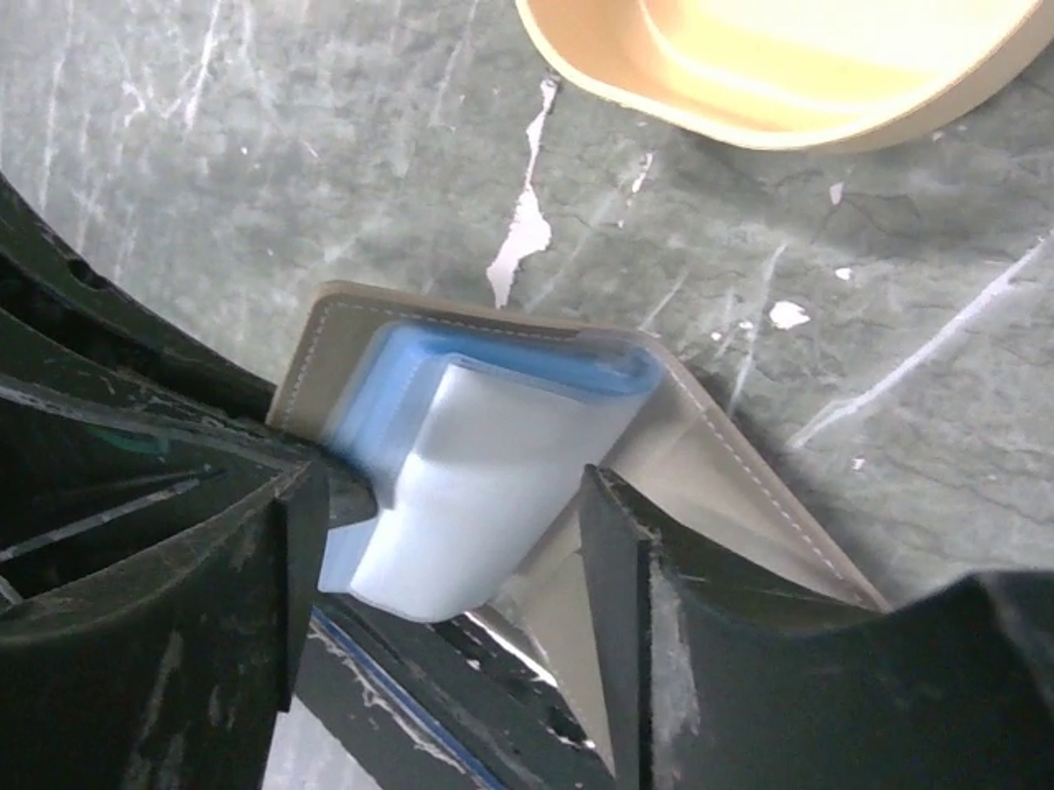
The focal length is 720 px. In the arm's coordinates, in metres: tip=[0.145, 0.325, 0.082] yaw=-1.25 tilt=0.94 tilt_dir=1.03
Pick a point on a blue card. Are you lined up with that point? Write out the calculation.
Blue card: pixel (494, 412)
Where the gripper would land if lowered straight down: (530, 454)
Gap right in the picture ≈ -0.003 m
Gap up in the picture ≈ 0.011 m
Picture right, in the arm's axes = (cos(yaw), sin(yaw)) = (cos(-1.25), sin(-1.25)) = (0.315, -0.949)
Picture up, in the arm's axes = (-sin(yaw), cos(yaw)) = (0.949, 0.315)
Move = gap right · picture right + gap up · picture up = -0.003 · (0.315, -0.949) + 0.011 · (0.949, 0.315) = (0.009, 0.006) m
Target = tip + move = (0.145, 0.325) + (0.009, 0.006) = (0.154, 0.331) m
Distance to move = √(0.009² + 0.006²) = 0.011 m
Lined up (within 0.02 m)? 0.011 < 0.02, so yes
